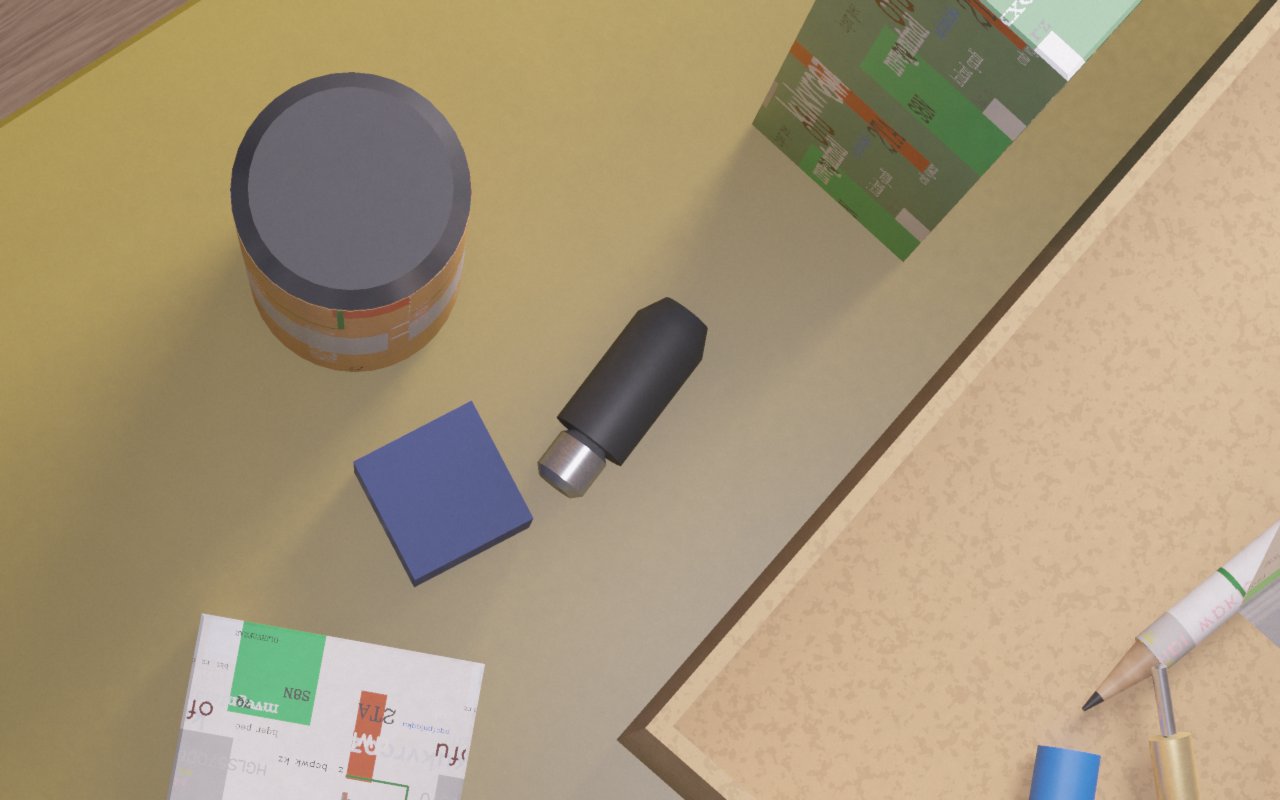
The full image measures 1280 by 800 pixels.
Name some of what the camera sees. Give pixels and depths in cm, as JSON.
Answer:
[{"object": "block", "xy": [442, 493], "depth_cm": 103.0}, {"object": "plug", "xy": [624, 395], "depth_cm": 104.7}]

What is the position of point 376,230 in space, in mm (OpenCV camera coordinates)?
(-58, -37, 933)

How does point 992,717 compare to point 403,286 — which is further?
point 992,717

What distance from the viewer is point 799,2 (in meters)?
1.080

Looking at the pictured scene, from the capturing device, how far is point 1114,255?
42.33 inches

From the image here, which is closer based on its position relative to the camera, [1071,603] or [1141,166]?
[1141,166]

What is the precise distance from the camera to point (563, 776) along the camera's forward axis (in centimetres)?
105.7

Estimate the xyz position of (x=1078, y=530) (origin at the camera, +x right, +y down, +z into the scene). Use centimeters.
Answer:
(11.0, 3.3, 106.8)

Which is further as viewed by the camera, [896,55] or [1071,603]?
[1071,603]

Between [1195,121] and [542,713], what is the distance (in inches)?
8.95

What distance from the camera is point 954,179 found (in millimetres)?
955

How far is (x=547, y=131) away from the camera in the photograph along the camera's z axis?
1073 millimetres

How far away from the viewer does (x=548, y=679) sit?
1.059 meters

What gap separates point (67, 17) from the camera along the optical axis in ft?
5.975

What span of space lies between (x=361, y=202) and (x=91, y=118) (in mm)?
156

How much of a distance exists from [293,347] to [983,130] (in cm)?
22.1

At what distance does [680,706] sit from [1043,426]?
0.170 meters

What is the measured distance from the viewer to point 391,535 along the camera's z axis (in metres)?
1.029
